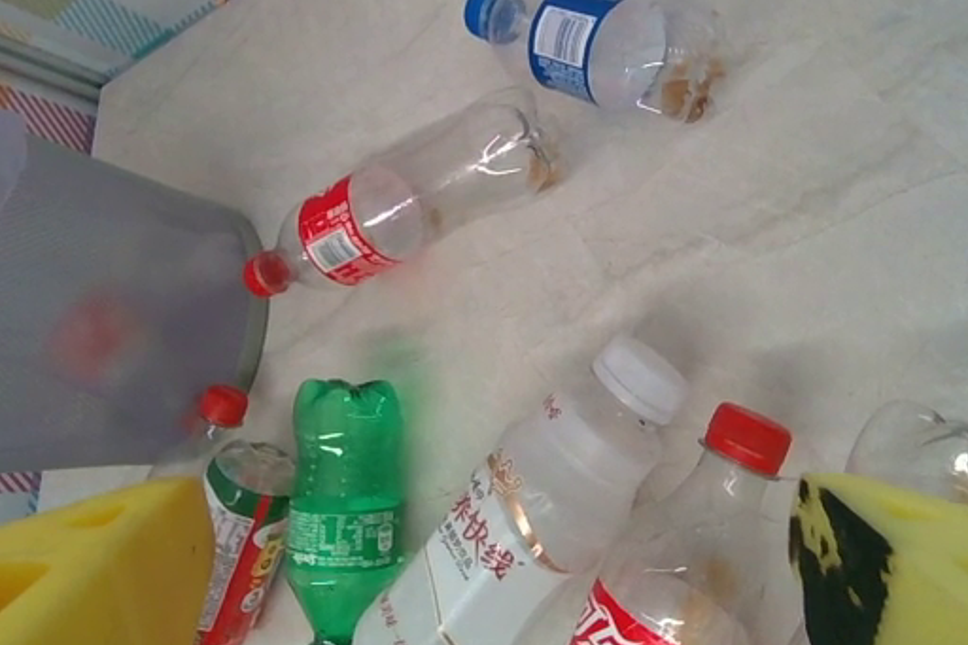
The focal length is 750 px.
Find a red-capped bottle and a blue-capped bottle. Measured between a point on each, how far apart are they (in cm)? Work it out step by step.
Red-capped bottle: pixel (677, 591), depth ≈ 27.4 cm
Blue-capped bottle: pixel (615, 50), depth ≈ 33.8 cm
Gap in the image plane ≈ 21.7 cm
Depth gap = 33.8 - 27.4 = 6.4 cm
Total distance = √(gap in the image plane² + depth gap²) = √(21.7² + 6.4²) = 22.6 cm
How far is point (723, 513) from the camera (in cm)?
31.5
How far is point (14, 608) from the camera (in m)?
0.062
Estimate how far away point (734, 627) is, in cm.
27.0
